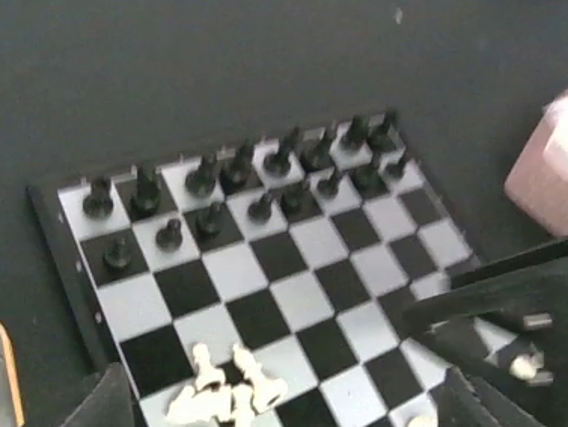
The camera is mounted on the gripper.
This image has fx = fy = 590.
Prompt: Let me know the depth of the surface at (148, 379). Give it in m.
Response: It's roughly 0.307 m from the lens.

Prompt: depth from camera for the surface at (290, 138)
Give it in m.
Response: Close to 0.380 m.

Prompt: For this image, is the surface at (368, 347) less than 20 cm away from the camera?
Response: No.

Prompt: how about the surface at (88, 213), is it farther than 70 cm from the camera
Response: No.

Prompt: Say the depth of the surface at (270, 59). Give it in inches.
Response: Roughly 19.1 in.

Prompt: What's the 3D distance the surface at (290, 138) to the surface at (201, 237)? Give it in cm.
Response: My estimate is 8.5 cm.

